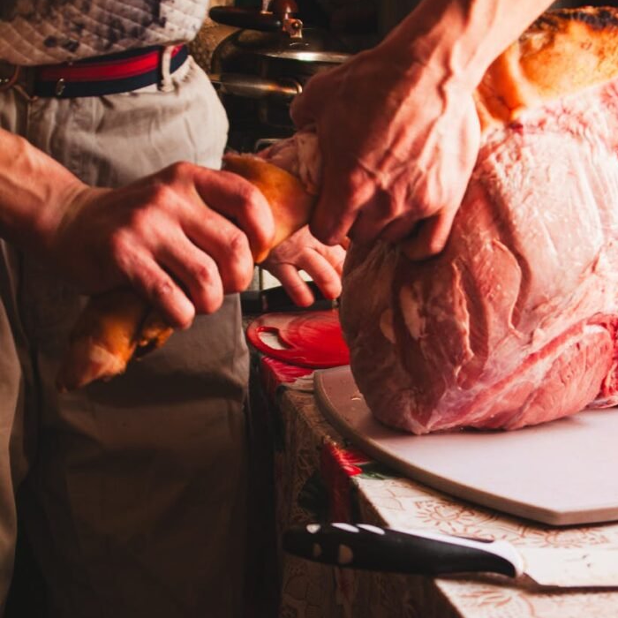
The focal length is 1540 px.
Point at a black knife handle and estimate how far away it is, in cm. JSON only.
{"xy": [398, 551], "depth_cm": 79.9}
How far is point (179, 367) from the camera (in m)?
1.07
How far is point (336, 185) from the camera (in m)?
0.84
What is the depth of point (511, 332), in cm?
91.6
